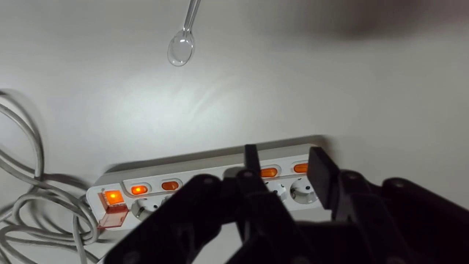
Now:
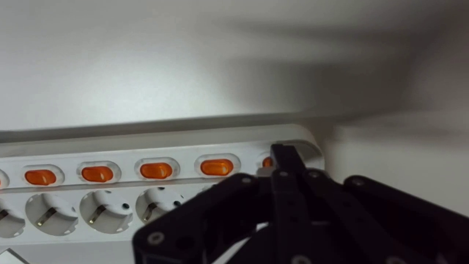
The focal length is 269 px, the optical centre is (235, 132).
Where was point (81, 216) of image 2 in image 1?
hidden
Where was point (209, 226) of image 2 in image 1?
on the gripper
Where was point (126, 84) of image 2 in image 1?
[214, 129]
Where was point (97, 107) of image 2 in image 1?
[197, 143]
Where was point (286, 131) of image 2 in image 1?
[307, 150]
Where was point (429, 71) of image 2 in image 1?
[387, 109]
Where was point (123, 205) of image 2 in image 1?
hidden
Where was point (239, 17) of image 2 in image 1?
[276, 90]
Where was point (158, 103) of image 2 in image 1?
[231, 138]
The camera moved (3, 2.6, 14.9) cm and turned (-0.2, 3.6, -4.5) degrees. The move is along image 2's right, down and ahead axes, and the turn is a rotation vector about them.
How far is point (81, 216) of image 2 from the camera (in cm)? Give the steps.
Match in image 1: hidden, so can't triangulate
Depth ≈ 20.2 cm
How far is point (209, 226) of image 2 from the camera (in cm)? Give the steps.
Match in image 1: it moves with the camera, so can't triangulate
Depth ≈ 9.8 cm
